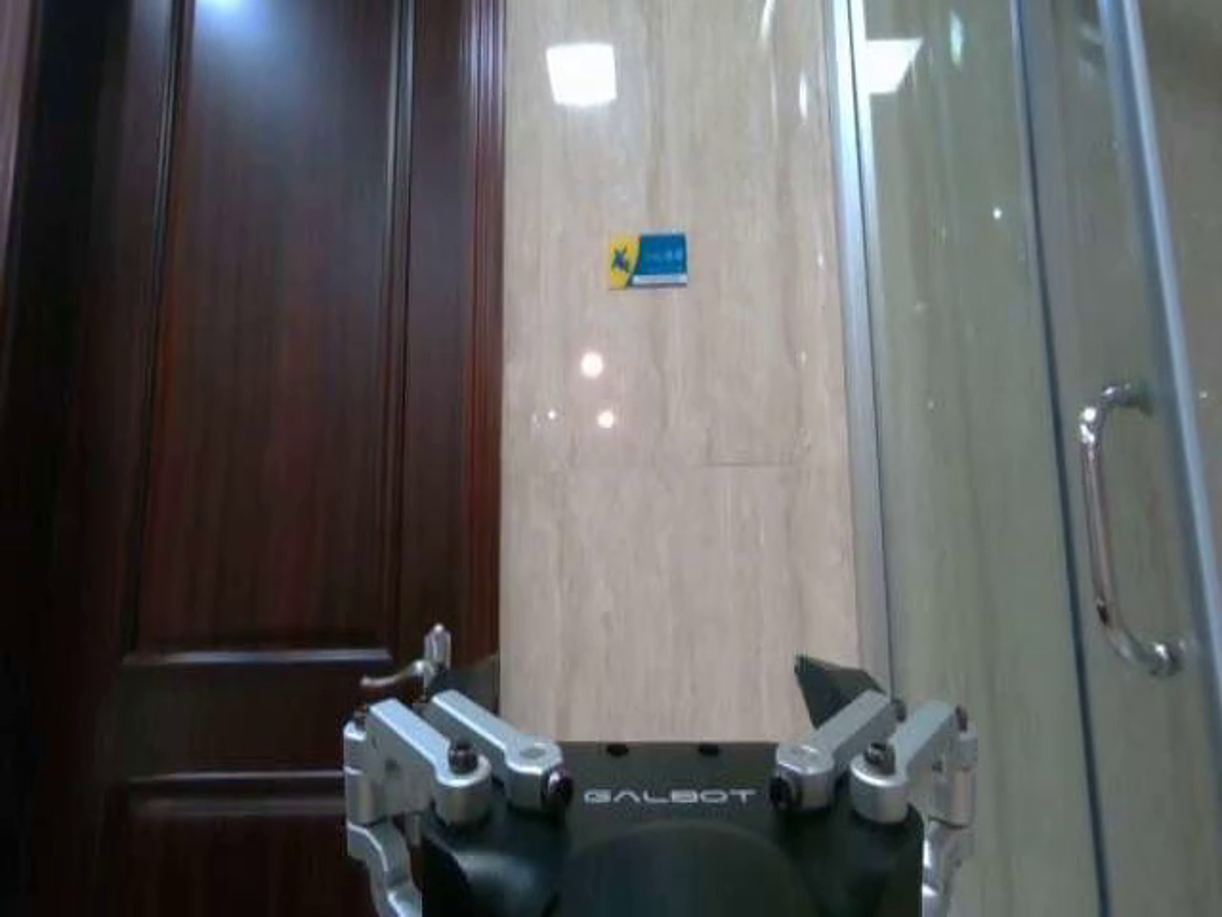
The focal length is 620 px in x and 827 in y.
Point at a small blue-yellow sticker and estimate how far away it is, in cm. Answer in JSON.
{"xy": [638, 258], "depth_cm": 92.0}
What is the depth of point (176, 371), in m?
1.008
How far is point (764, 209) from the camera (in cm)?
92.6
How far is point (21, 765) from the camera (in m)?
0.916
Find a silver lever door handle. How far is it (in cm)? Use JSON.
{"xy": [1156, 658], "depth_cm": 42.2}
